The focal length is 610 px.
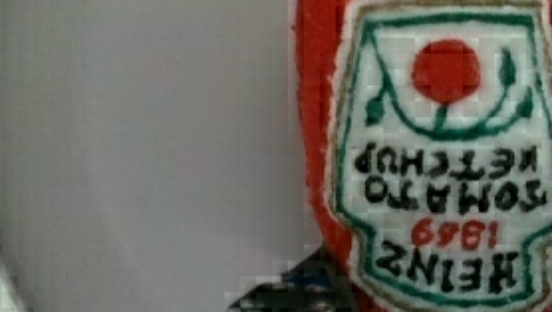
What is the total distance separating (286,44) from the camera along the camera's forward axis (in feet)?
0.578

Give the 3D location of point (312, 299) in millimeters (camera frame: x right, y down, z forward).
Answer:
(7, 29, 123)

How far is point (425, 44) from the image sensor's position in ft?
0.408

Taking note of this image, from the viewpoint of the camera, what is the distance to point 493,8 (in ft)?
0.403

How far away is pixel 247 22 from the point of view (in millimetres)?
175

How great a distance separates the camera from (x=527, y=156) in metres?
0.126

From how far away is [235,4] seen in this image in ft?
0.573

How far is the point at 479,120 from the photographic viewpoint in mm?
125

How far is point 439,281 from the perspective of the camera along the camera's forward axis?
132 millimetres

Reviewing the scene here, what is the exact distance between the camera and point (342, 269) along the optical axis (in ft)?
0.448

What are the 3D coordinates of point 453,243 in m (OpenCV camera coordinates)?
(0.038, 0.019, 0.130)

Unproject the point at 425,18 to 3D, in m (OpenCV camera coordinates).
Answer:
(0.031, -0.028, 0.124)
